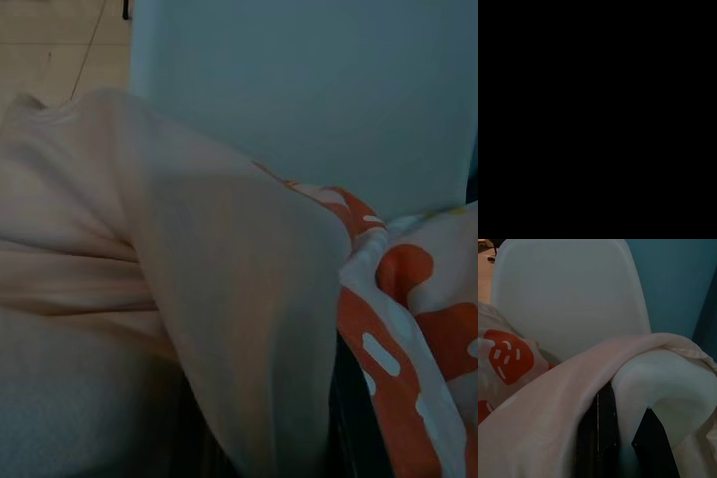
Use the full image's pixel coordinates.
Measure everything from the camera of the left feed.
Question: Is the spot at pixel (22, 400) more distant from the camera than 15 cm? True or false?
Answer: false

Question: Please estimate how far the spot at pixel (86, 386) lies from the spot at pixel (22, 400). I need it in cm. Roughly is fine. Leave out the unit.
Answer: 1

Question: how far apart the spot at pixel (123, 348) and the spot at pixel (67, 364)
I need it in cm. Roughly is fine. Leave out the unit.
Answer: 1

Question: What distance is the spot at pixel (67, 364) from the camera at? I need it in cm. Roughly is fine. Leave out the unit.
Answer: 7

Question: Give the depth of the spot at pixel (123, 348) relative to the camera. I need it in cm. Roughly is fine. Leave out the unit.
Answer: 8

Question: distance camera the spot at pixel (147, 400)
I need it in cm. Roughly is fine. Leave out the unit.
Answer: 7

Question: is the spot at pixel (108, 341) closer than 4.5 cm to the camera
True or false?
Answer: false

Question: For this image, determine the depth of the spot at pixel (86, 386). I need it in cm. Roughly is fine. Leave out the unit.
Answer: 7

